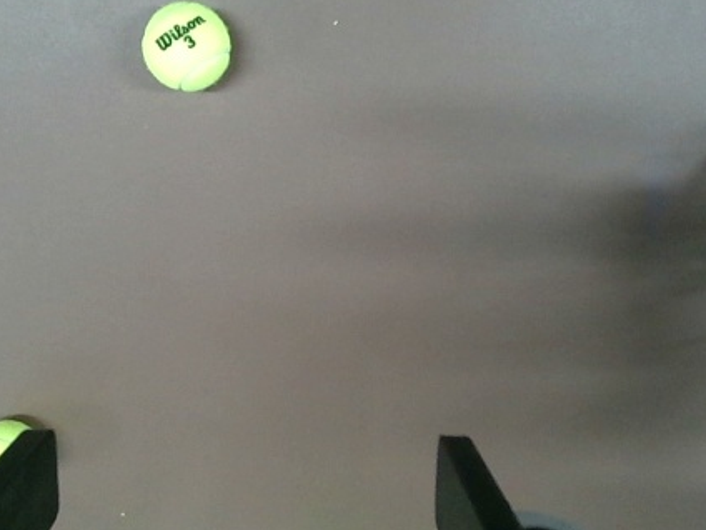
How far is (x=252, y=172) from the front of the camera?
22.14 inches

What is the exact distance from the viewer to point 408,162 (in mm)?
577

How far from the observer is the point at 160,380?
2.028 feet

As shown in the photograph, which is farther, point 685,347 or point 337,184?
point 685,347

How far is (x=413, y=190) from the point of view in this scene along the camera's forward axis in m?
0.586

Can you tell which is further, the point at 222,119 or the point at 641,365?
the point at 641,365

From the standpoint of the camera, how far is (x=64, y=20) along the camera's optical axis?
501mm

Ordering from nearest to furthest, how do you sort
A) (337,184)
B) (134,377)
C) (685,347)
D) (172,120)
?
(172,120) < (337,184) < (134,377) < (685,347)

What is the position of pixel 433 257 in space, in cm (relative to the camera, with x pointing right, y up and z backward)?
(7.3, 0.8, -60.9)

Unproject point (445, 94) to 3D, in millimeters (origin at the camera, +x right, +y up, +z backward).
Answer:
(79, 148, -561)

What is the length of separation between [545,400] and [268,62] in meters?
0.426

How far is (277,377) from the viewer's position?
2.070ft

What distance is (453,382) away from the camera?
655 millimetres

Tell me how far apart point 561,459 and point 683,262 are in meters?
0.231

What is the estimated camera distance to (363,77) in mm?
547

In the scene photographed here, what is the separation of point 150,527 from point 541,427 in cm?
41.7

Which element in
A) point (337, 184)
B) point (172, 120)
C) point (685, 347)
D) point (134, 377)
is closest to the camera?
point (172, 120)

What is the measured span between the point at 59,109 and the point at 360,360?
36.0 cm

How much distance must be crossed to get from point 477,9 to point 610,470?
48.7cm

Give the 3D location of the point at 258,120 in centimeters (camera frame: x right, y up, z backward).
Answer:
(-8.2, 12.5, -54.8)

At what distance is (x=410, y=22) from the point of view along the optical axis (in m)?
0.537

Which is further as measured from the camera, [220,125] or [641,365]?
[641,365]

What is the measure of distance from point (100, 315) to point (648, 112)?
530 millimetres
